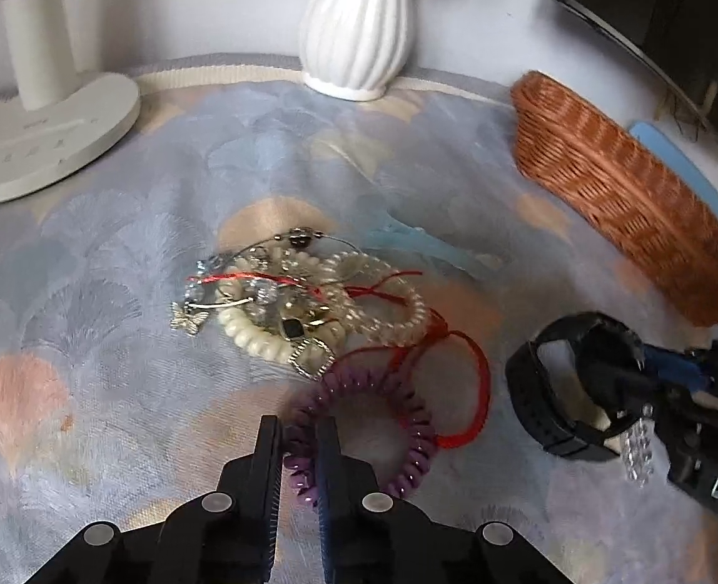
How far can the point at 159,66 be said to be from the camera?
263mm

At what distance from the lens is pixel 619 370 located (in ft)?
0.470

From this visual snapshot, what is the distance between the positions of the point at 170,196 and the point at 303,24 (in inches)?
7.08

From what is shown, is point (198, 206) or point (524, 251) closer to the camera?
point (198, 206)

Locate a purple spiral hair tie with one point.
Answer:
[403, 449]

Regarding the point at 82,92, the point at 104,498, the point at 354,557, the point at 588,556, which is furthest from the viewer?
the point at 82,92

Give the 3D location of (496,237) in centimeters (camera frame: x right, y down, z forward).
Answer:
(8.4, -3.4, 22.3)

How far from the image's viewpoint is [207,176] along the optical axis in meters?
0.195

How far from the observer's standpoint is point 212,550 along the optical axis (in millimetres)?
56

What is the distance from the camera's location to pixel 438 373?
0.154m

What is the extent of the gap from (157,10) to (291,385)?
343mm

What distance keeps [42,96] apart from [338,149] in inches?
8.96

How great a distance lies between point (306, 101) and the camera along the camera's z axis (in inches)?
10.70

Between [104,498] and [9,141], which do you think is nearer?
[104,498]

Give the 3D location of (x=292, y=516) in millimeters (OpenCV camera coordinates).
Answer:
(-19, 71, 106)

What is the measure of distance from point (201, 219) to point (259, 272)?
2.02 inches

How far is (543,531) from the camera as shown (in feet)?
0.396

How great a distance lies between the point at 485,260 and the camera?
0.205 meters

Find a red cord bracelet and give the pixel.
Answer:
(472, 393)

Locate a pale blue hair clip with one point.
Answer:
[428, 249]
